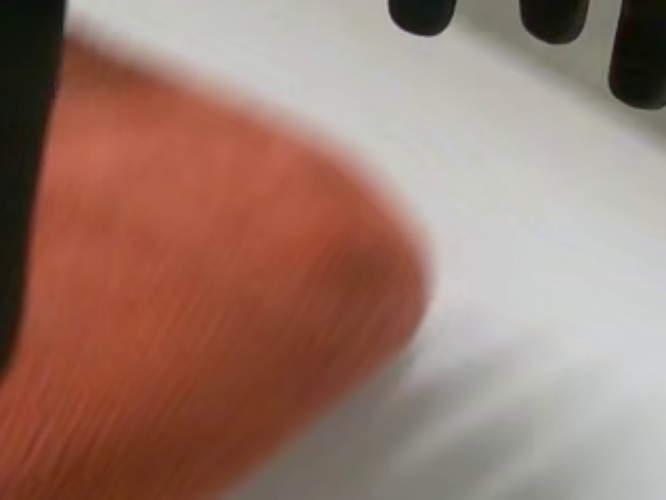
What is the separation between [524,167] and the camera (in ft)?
1.485

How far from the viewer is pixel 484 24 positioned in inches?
27.34

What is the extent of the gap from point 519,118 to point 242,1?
0.188 meters

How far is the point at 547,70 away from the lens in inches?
24.93

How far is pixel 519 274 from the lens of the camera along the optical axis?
1.154ft

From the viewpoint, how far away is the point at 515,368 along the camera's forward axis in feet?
0.967

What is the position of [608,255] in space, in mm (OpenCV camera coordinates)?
(133, 3, 393)

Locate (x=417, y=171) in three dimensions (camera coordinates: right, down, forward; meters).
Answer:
(0.041, -0.038, 0.407)

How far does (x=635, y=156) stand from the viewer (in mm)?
524

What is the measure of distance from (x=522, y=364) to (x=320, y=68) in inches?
9.64

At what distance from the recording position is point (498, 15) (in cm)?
70.2

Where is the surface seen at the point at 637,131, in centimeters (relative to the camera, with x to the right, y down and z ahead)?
(21.2, -8.3, 57.2)

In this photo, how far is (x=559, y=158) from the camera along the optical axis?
47.8 centimetres

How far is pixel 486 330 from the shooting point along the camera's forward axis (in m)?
0.308

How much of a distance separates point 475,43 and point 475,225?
294 mm
